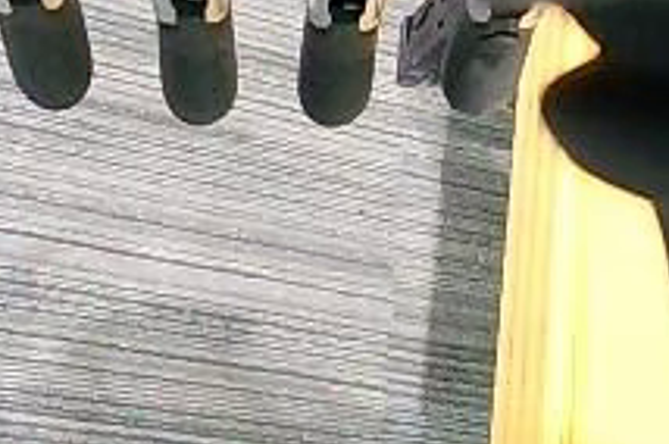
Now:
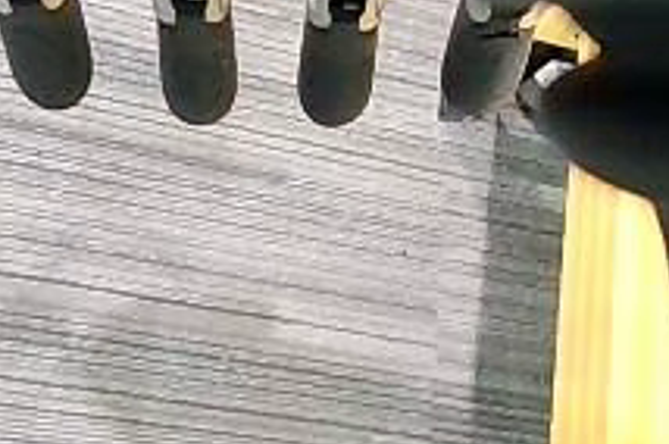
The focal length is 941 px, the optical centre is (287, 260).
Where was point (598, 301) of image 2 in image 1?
[540, 242]
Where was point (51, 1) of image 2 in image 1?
on the gripper
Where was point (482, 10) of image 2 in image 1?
on the gripper
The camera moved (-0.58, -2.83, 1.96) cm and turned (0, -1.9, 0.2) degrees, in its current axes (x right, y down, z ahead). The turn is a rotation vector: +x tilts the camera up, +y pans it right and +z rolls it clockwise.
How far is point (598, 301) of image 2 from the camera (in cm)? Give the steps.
In image 1: (540, 242)
Lens distortion: small
Without the rotation = (540, 242) rotated by (0, 1.9, -0.2) degrees = (574, 241)
Disparity in y = 241 − 301 = -60 px
Pixels from centre = 241 − 260 = -19 px
Depth = (focal length × move down − pixels from centre × move ahead) / disparity = (941 × (-2.83) − (-19) × 1.96) / (-60) = (-2663.03 − (-37.24)) / (-60) = -2625.79 / (-60) = 43.8 cm
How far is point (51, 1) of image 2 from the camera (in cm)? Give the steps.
In image 1: it moves with the camera, so can't triangulate
Depth by eye ≈ 16.2 cm
